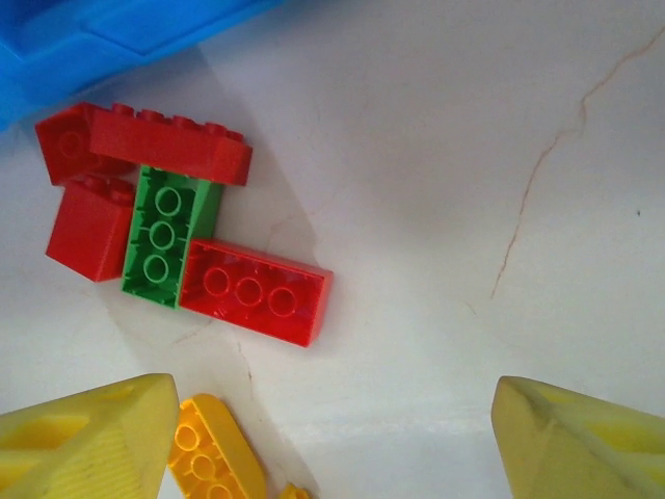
How far back from the lens is the point at 472,417?
(A) 0.18 m (B) 0.59 m (C) 0.10 m (D) 0.33 m
=> A
How far back from the lens is the point at 182,198?
(A) 0.08 m (B) 0.18 m (C) 0.28 m (D) 0.12 m
=> B
How far back from the lens is the point at 355,116?
(A) 0.32 m (B) 0.18 m
=> B
How far back from the lens is the point at 659,373?
(A) 0.16 m (B) 0.04 m (C) 0.06 m (D) 0.10 m
=> A
How far back from the lens is the point at 464,296?
(A) 0.18 m (B) 0.12 m (C) 0.38 m (D) 0.26 m
=> A
How far back from the lens is the point at 354,440?
(A) 0.07 m (B) 0.12 m (C) 0.19 m
=> C
Camera distance of the point at 475,470?
(A) 0.18 m (B) 0.38 m
=> A
Measure the point at 354,440 to the point at 475,470, straight line.
(A) 0.10 m (B) 0.03 m (C) 0.20 m (D) 0.06 m
=> D
